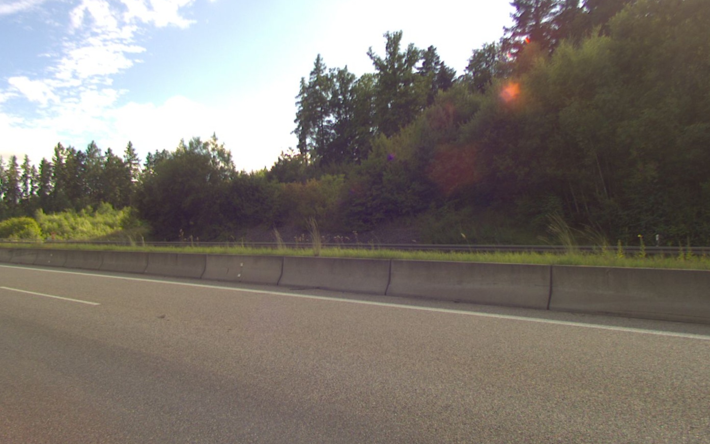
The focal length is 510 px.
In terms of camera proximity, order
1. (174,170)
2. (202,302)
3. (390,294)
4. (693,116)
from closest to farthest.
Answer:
(202,302) < (390,294) < (693,116) < (174,170)

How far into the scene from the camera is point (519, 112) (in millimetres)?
33508

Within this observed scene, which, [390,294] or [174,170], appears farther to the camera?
[174,170]

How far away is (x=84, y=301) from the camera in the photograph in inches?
437

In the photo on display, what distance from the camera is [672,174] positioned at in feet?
90.2

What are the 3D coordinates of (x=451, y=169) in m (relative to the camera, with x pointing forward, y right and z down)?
(38.43, 6.99, -3.79)

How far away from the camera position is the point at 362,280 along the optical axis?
484 inches

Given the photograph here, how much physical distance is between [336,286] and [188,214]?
46557 millimetres

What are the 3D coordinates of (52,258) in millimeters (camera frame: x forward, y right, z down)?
(23125, -14603, 1716)

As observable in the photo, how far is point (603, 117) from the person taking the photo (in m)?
27.9

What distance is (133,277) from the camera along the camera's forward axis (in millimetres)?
17336

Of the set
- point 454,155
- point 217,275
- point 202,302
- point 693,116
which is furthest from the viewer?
point 454,155

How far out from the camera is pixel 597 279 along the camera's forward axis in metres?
9.39

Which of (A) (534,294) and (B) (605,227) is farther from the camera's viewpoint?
(B) (605,227)

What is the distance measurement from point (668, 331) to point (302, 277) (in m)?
8.15

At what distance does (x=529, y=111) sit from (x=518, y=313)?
24878mm

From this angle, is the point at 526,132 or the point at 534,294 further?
the point at 526,132

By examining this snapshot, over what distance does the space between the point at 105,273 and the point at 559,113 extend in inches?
1007

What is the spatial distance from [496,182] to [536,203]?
3399 mm

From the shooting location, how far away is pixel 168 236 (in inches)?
2173

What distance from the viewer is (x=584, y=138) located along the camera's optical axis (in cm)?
2897

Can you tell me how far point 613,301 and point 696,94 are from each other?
75.9 feet

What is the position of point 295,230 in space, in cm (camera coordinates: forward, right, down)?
(4650, -555, 78)
